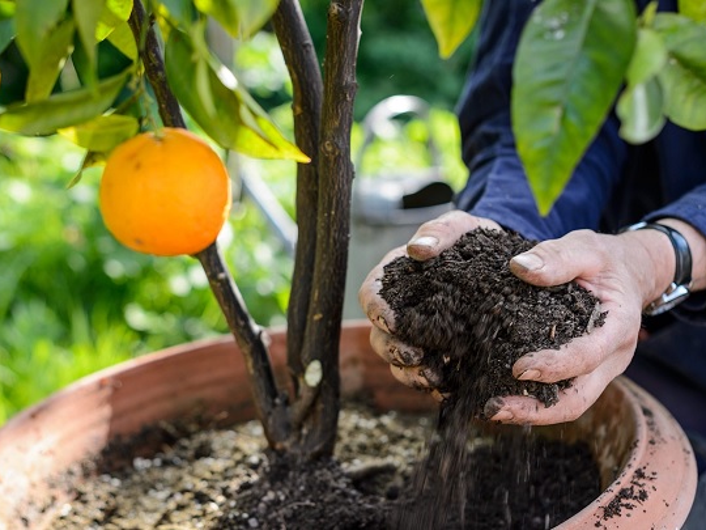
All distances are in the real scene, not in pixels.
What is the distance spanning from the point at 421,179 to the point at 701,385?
1.03m

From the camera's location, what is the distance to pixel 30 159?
313 centimetres

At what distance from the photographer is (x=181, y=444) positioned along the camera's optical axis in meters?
1.17

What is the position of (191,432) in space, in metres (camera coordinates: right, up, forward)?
(-0.21, -0.22, 1.20)

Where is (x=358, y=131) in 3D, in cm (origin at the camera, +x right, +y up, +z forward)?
(2, 54, 373)

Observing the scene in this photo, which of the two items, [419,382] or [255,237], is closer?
[419,382]

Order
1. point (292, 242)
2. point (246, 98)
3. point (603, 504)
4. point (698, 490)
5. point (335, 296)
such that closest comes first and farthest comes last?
point (246, 98) → point (603, 504) → point (335, 296) → point (698, 490) → point (292, 242)

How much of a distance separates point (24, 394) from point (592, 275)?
1464 millimetres

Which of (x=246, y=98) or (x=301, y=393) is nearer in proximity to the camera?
(x=246, y=98)

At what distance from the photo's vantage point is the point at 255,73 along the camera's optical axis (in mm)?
3905

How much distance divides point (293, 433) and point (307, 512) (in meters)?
0.11

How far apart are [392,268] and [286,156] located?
0.37m

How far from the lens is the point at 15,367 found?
2037 millimetres

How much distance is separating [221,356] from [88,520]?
29 centimetres

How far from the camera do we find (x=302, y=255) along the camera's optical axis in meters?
0.99

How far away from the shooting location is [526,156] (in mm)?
429

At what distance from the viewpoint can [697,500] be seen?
125cm

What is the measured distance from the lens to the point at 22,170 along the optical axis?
3132mm

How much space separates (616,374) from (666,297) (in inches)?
6.6

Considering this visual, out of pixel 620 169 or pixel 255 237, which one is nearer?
pixel 620 169

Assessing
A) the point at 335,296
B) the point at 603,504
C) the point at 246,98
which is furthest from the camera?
the point at 335,296

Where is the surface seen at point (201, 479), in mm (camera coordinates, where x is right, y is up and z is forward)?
(-178, -253, 1088)

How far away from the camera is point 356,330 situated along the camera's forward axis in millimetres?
1238
